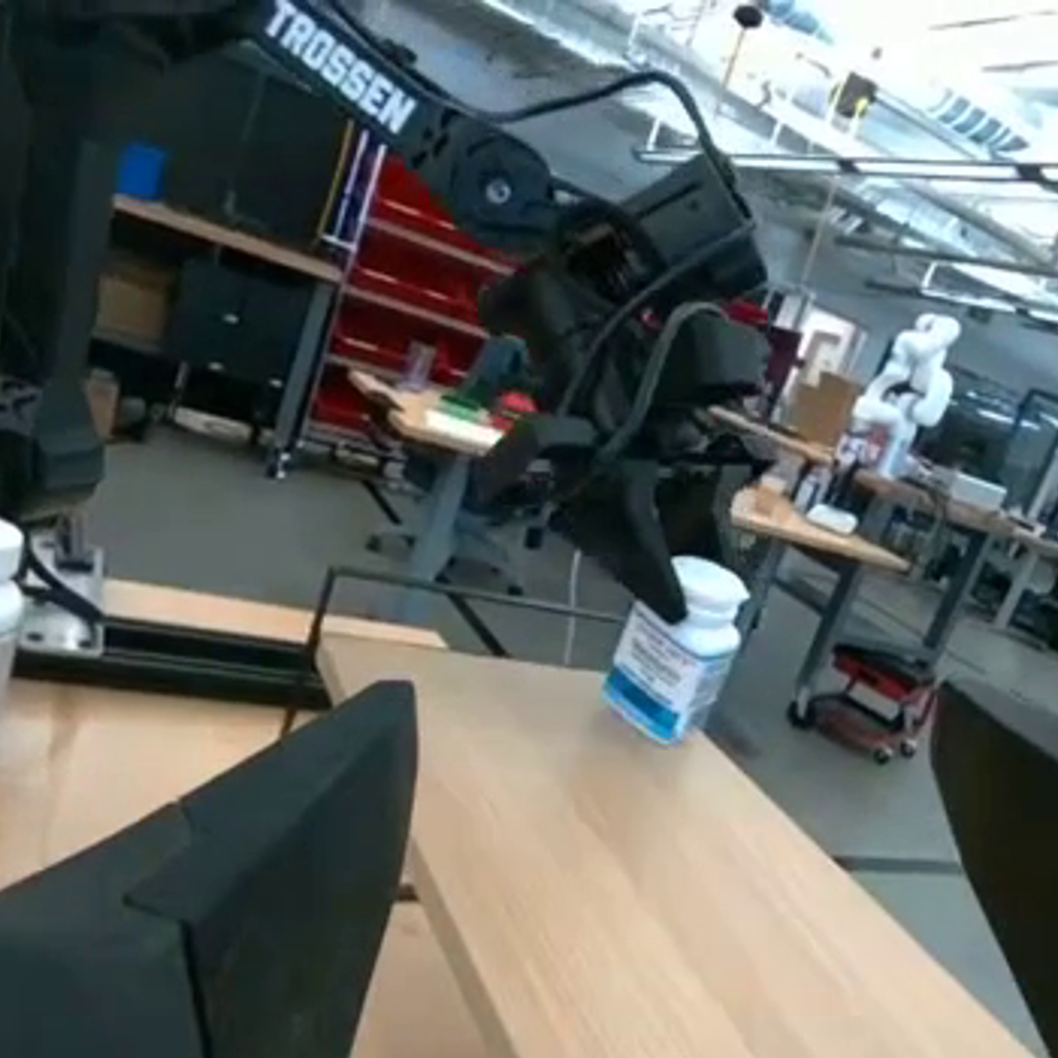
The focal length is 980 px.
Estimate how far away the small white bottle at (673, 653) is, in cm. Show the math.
Actual span ~ 8.9 cm
Endpoints: (640, 727), (716, 562)
Span in the image = sqrt((716 - 640)**2 + (727 - 562)**2) = 182 px
Distance from the camera = focal length * actual span / span in the image = 980 * 8.9 / 182 = 47.9 cm
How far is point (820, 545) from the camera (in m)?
3.058
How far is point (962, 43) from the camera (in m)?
4.448
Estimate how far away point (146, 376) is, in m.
4.041
